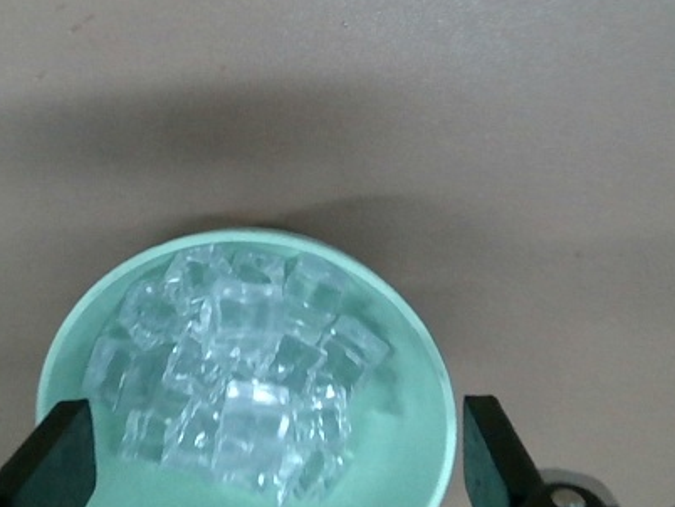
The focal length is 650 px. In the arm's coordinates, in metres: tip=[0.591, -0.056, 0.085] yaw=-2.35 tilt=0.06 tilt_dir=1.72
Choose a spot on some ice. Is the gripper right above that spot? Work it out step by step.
Ice: pixel (237, 390)
Spot straight below the gripper: (294, 319)
Offset right in the image ≈ -0.021 m
Offset up in the image ≈ -0.028 m
Image right, in the arm's axes = (cos(yaw), sin(yaw)) = (cos(-2.35), sin(-2.35)) = (-0.703, -0.711)
Image up, in the arm's axes = (-sin(yaw), cos(yaw)) = (0.711, -0.703)
Move = offset right × image right + offset up × image up = -0.021 × (-0.703, -0.711) + (-0.028) × (0.711, -0.703) = (-0.005, 0.035) m
Target = tip + move = (0.591, -0.056) + (-0.005, 0.035) = (0.586, -0.021) m
Distance to move = √((-0.005)² + 0.035²) = 0.035 m
Lined up (within 0.02 m)? 0.035 ≥ 0.02, so no
